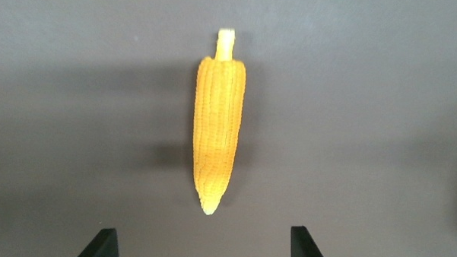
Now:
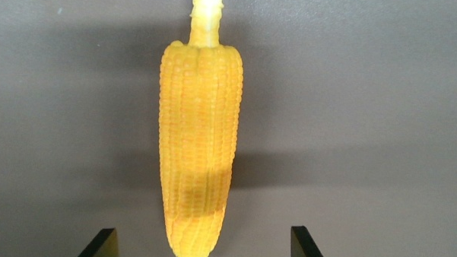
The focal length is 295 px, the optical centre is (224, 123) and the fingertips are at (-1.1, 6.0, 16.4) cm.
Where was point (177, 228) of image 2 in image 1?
[203, 173]
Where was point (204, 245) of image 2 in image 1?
[219, 186]
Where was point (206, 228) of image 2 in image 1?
[221, 173]
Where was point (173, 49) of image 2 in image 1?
[206, 61]
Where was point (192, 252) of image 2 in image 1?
[211, 190]
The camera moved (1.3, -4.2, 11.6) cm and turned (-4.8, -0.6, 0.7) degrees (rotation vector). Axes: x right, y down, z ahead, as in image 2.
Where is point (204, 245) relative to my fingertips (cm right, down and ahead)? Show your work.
Same point in image 1: (219, 186)
Lens distortion: small
Corrected for the turn = (219, 186) rotated by (4.8, 0.6, -0.7) degrees = (223, 161)
Shift in y = 161 - 245 = -84 px
Pixels from centre = 161 - 123 = 38 px
Depth = (focal length · move down - pixels from centre · move ahead) / shift = (295 · (-4.2) - 38 · 11.6) / (-84) = (-1239 - 440.8) / (-84) = -1679.8 / (-84) = 20.0 cm
Right of the camera = (x - centre x) · depth / focal length = (204 - 224) · 20.0 / 295 = -1.4 cm
Down from the camera = (y - centre y) · depth / focal length = (245 - 123) · 20.0 / 295 = 8.3 cm
From the fingertips = (right, down, depth) - fingertips = (-1.4, 8.3, 20.0) - (-1.1, 6.0, 16.4) = (-0.3, 2.3, 3.6) cm
Would closing now pinch that exact spot? no
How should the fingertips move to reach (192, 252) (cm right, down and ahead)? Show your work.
Same point in image 1: (211, 190)
Lens distortion: small
Corrected for the turn = (211, 190) rotated by (4.8, 0.6, -0.7) degrees = (215, 165)
Shift in y = 165 - 252 = -87 px
Pixels from centre = 165 - 123 = 42 px
Depth = (focal length · move down - pixels from centre · move ahead) / shift = (295 · (-4.2) - 42 · 11.6) / (-87) = (-1239 - 487.2) / (-87) = -1726.2 / (-87) = 19.8 cm
Right of the camera = (x - centre x) · depth / focal length = (192 - 224) · 19.8 / 295 = -2.1 cm
Down from the camera = (y - centre y) · depth / focal length = (252 - 123) · 19.8 / 295 = 8.7 cm
From the fingertips = (right, down, depth) - fingertips = (-2.1, 8.7, 19.8) - (-1.1, 6.0, 16.4) = (-1.0, 2.7, 3.4) cm
Would closing now pinch that exact spot? no
